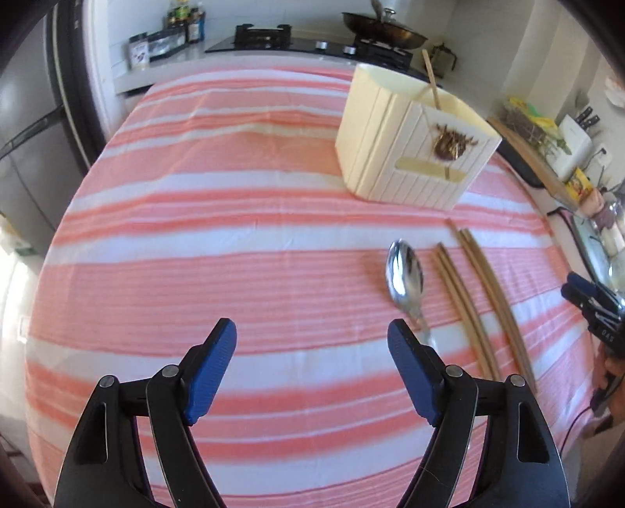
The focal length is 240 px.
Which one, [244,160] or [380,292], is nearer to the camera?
[380,292]

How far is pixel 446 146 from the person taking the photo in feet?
0.61

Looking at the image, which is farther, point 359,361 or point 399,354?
point 359,361

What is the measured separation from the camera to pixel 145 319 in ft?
0.49

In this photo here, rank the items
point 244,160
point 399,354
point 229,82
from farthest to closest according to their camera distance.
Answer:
point 229,82 > point 244,160 > point 399,354

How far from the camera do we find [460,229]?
0.836ft

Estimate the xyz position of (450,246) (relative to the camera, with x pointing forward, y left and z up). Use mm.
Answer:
(241, -159, 14)

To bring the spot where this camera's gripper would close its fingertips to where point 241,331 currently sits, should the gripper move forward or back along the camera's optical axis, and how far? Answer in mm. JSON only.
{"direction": "forward", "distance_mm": 32}

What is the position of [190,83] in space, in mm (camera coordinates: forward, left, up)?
(384, 270, 392)

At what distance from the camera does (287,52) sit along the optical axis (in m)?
0.46

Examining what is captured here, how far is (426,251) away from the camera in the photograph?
231mm

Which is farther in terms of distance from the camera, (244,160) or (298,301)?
(244,160)

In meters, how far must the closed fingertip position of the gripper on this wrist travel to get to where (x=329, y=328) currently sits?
0.05

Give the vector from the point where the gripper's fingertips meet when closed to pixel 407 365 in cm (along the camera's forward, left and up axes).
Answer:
(-4.7, -3.9, -0.8)

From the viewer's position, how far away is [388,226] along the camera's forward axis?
0.24 m

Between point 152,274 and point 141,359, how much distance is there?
0.07m

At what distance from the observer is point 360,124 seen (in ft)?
0.69

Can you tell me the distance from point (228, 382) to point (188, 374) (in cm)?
8.8

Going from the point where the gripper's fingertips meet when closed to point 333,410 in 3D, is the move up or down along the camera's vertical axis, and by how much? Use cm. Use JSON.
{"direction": "down", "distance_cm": 7.0}

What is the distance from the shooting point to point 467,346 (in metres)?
0.18

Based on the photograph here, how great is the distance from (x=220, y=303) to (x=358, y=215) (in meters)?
0.15

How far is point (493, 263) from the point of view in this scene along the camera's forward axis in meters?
0.24

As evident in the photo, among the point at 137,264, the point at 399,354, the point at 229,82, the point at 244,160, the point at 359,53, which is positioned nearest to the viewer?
the point at 399,354

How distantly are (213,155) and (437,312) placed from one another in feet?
0.97

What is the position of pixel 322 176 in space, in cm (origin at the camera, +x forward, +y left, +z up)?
(26.2, -1.3, 9.3)

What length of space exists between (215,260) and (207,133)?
0.21m

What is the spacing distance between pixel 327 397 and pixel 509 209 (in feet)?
1.42
